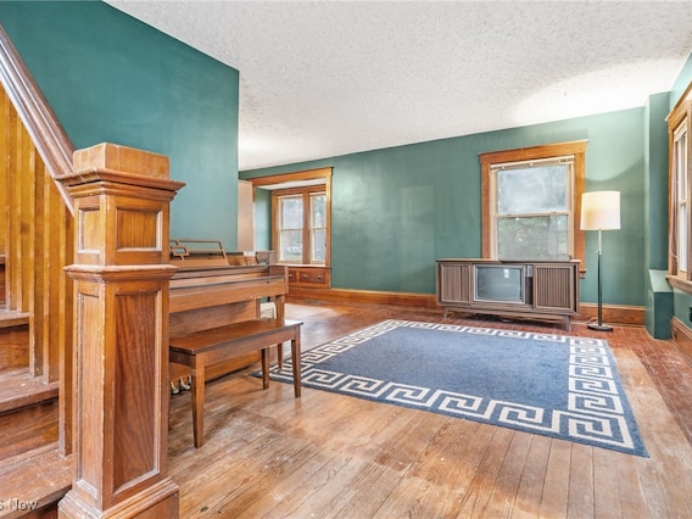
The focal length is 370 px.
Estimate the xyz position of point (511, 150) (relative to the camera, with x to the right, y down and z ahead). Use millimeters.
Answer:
(2321, -1529, 5132)

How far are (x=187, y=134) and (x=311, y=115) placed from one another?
6.50 ft

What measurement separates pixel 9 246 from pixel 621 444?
2.71m

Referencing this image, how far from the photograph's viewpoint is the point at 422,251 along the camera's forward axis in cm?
595

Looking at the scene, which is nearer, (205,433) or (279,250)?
(205,433)

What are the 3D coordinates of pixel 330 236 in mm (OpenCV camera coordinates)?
(-278, -424, 7019)

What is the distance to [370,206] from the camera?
21.3 ft

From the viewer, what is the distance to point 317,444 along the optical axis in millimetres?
1787

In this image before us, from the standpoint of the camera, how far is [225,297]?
2290 millimetres

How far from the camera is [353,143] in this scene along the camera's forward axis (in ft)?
19.8

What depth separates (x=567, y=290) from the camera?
4189mm

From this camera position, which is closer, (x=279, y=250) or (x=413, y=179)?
(x=413, y=179)

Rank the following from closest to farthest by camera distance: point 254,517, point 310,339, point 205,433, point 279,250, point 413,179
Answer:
point 254,517
point 205,433
point 310,339
point 413,179
point 279,250

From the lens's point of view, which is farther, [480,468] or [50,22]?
[50,22]

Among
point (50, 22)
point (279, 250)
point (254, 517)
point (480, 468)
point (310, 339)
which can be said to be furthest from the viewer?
point (279, 250)

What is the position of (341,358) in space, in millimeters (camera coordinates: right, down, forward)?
(-33, 851, 3189)

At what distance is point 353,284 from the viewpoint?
672cm

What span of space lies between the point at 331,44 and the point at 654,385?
11.6 ft

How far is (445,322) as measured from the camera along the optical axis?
15.6 ft

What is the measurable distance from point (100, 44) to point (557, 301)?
488 cm

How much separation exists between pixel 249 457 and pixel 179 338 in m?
0.74

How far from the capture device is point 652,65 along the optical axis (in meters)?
3.34

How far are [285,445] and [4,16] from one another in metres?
2.82
